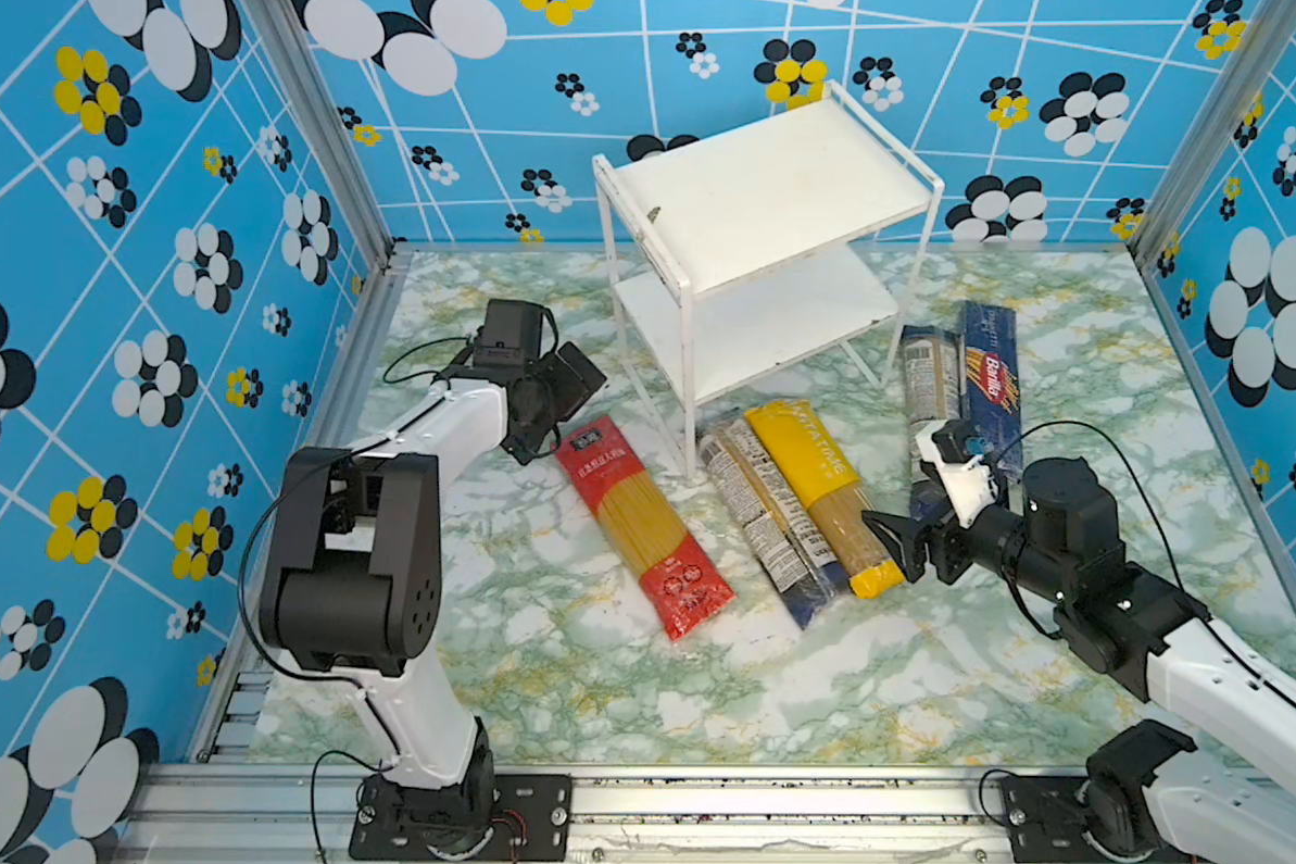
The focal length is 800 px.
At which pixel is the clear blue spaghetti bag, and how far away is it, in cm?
(745, 478), 94.2 cm
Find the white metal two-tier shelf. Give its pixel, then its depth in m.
(743, 250), 0.766 m
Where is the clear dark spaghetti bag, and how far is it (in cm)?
(932, 358), 105.5 cm
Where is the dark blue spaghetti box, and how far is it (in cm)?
(981, 326), 108.3 cm
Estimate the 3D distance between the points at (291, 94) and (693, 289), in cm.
64.5
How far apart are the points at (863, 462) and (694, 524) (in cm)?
22.5
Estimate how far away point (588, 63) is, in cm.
103.4
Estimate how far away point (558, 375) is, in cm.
89.0
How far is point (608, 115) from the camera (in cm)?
109.9
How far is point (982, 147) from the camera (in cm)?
113.2
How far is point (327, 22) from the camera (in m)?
0.981
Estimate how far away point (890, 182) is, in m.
0.832
